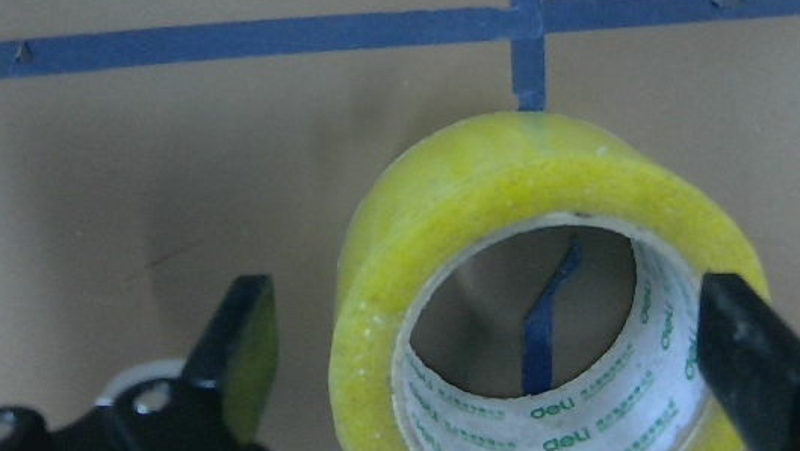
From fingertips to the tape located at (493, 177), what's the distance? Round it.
3 cm

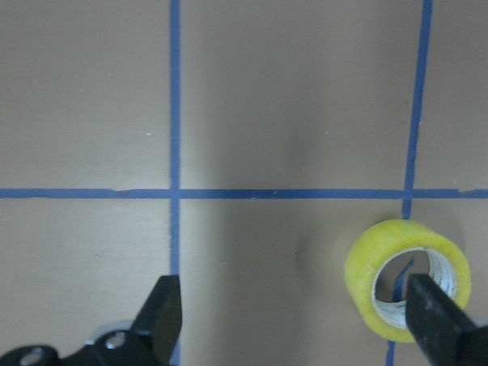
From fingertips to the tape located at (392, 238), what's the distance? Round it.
23 cm

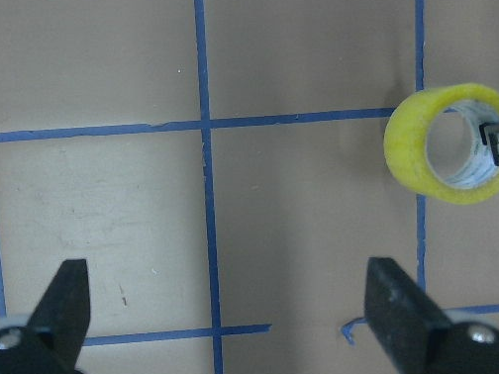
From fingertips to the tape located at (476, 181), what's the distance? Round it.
40 cm

